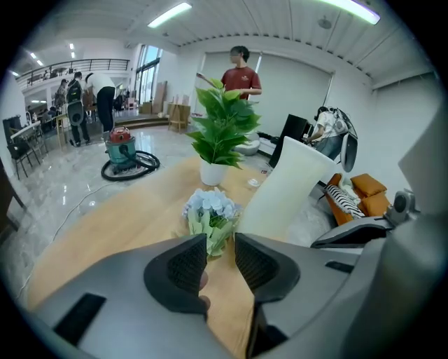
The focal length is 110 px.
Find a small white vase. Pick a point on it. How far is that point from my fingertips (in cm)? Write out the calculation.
Where the fingertips would meet: at (229, 229), depth ≈ 11.0 cm
Small white vase: at (212, 174), depth ≈ 34.9 cm
Ahead = object depth − fingertip depth = 34.9 − 11.0 = 23.9 cm
Right of the fingertips ≈ -4.1 cm
Down from the fingertips ≈ -7.5 cm
Total distance = √(ahead² + right² + down²) = √(23.9² + (-4.1)² + (-7.5)²) = 25.4 cm
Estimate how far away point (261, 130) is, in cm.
248.3
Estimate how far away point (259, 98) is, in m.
2.162
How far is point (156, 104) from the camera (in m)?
3.186
